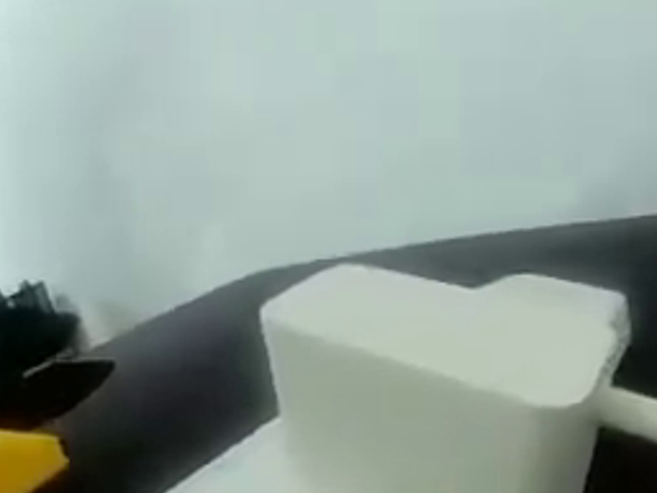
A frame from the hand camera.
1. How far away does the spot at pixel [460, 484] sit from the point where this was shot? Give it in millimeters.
79
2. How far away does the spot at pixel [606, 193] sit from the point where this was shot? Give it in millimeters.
531
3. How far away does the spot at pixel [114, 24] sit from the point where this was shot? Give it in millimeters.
919
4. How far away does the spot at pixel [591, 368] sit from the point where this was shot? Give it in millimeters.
72
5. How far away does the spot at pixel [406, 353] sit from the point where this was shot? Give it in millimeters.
81
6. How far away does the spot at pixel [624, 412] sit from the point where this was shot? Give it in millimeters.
72
